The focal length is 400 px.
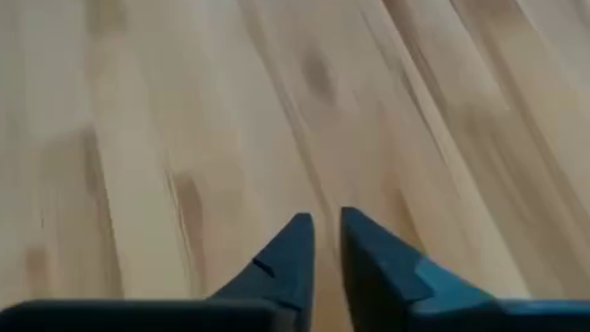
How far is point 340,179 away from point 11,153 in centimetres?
22.3

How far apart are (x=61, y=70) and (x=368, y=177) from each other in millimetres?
232

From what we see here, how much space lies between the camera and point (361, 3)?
0.287 metres

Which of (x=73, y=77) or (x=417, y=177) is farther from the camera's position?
(x=73, y=77)

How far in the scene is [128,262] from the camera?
0.243 meters

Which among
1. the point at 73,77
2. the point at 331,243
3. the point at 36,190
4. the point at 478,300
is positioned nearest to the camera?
the point at 478,300

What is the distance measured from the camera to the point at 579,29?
270mm

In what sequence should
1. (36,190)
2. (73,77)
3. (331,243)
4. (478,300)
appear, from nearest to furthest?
1. (478,300)
2. (331,243)
3. (36,190)
4. (73,77)

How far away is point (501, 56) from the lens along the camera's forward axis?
268 mm

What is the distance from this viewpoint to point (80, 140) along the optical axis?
269 mm

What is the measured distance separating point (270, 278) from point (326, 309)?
175 millimetres

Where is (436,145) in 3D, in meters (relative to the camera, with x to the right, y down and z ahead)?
(0.089, -0.013, 0.253)

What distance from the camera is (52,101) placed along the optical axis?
279 millimetres

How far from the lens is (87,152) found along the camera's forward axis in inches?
10.46

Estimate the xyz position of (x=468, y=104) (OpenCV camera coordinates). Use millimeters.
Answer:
(112, -40, 259)

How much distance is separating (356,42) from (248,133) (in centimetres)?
9.9

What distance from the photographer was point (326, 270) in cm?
23.5

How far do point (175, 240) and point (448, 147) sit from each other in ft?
0.586

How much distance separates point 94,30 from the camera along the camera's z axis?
0.967 ft

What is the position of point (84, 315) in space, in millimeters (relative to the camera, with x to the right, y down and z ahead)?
(-18, 13, 35)

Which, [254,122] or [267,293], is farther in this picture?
[254,122]

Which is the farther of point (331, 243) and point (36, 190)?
point (36, 190)

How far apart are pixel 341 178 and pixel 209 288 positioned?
10.3cm
